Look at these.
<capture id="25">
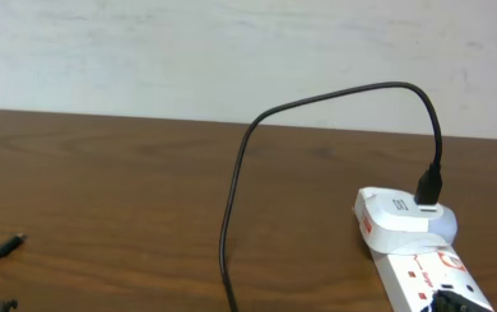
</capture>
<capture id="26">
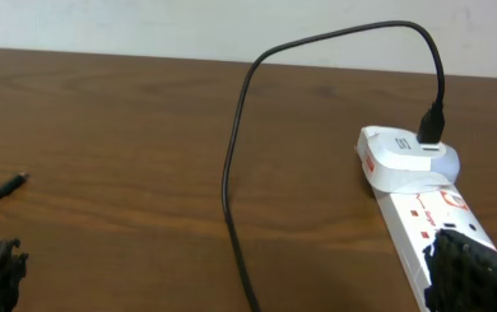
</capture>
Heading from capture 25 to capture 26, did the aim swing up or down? Down
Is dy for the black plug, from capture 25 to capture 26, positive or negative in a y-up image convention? Positive
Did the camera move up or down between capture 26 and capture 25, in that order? Up
